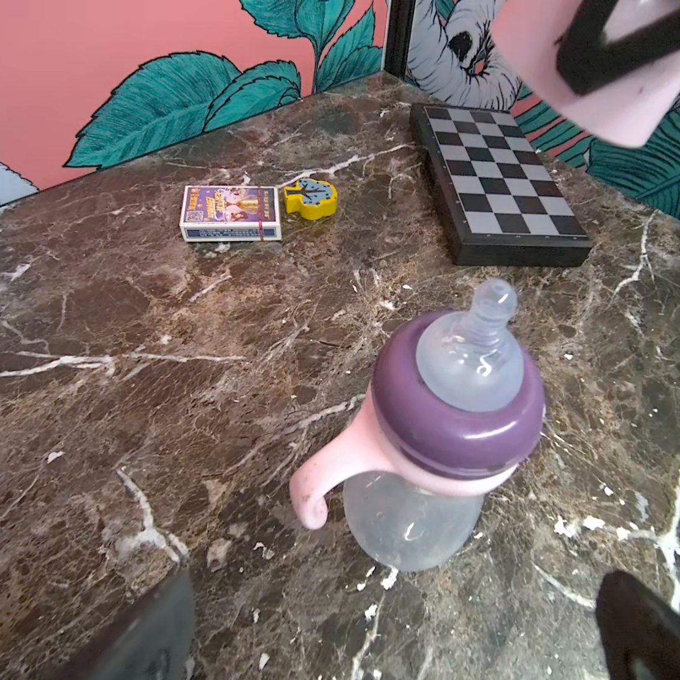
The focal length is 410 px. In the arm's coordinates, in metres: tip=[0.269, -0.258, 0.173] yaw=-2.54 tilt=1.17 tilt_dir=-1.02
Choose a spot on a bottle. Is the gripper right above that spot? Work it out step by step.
Bottle: at (446, 425)
Where the gripper would land: (350, 668)
Error right in the image ≈ 0.020 m
Error up in the image ≈ 0.049 m
Image right, in the arm's axes = (cos(yaw), sin(yaw)) = (cos(-2.54), sin(-2.54)) = (-0.824, -0.566)
Image up, in the arm's axes = (-sin(yaw), cos(yaw)) = (0.566, -0.824)
Move = error right · image right + error up · image up = 0.020 · (-0.824, -0.566) + 0.049 · (0.566, -0.824) = (0.011, -0.052) m
Target = tip + move = (0.269, -0.258) + (0.011, -0.052) = (0.280, -0.310) m
Distance to move = √(0.011² + (-0.052)²) = 0.053 m
Lined up (within 0.02 m)? 0.053 ≥ 0.02, so no
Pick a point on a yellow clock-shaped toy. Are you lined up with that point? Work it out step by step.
Yellow clock-shaped toy: at (311, 197)
Where the gripper would land: (350, 668)
Error right in the image ≈ -0.064 m
Error up in the image ≈ 0.371 m
Image right, in the arm's axes = (cos(yaw), sin(yaw)) = (cos(-2.54), sin(-2.54)) = (-0.824, -0.566)
Image up, in the arm's axes = (-sin(yaw), cos(yaw)) = (0.566, -0.824)
Move = error right · image right + error up · image up = -0.064 · (-0.824, -0.566) + 0.371 · (0.566, -0.824) = (0.263, -0.269) m
Target = tip + move = (0.269, -0.258) + (0.263, -0.269) = (0.532, -0.527) m
Distance to move = √(0.263² + (-0.269)²) = 0.376 m
Lined up (within 0.02 m)? 0.376 ≥ 0.02, so no
